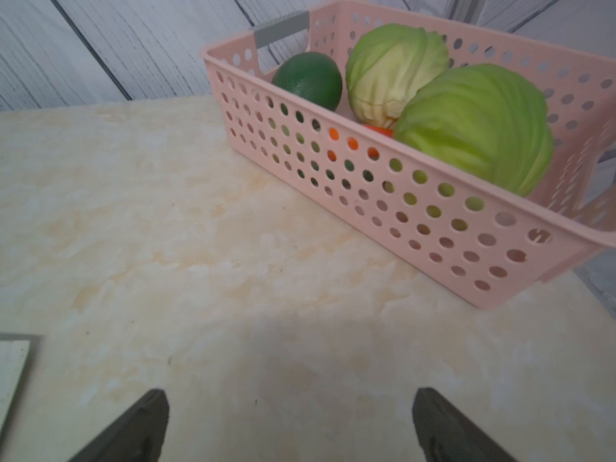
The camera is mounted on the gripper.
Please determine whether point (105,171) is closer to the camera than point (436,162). no
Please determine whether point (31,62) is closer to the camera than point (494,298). no
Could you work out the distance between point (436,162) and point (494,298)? 8.9 cm
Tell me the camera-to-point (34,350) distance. 14.2 cm
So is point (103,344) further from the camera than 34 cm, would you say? no
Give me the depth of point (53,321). 15.3 cm
